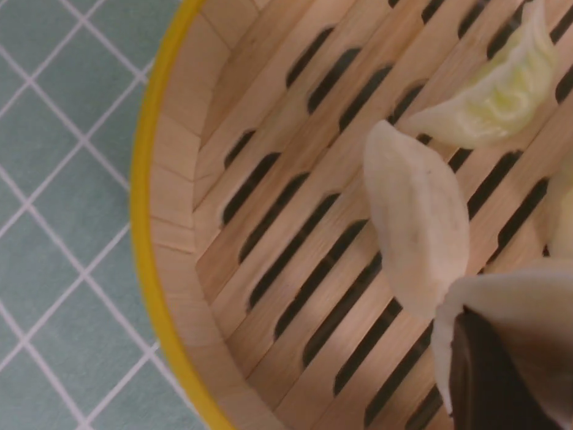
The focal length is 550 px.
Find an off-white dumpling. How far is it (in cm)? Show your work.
Location: (489, 111)
Endpoints: (480, 69), (530, 120)
Size in the image = √((530 − 480)² + (120 − 69)²) = 71 px
Physical size ≈ 2.3 cm
Depth = focal length × physical size ÷ size in the image = 550 × 2.3 ÷ 71 = 17.8 cm
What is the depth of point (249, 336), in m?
0.20
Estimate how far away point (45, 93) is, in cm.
28.2
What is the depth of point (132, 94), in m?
0.27
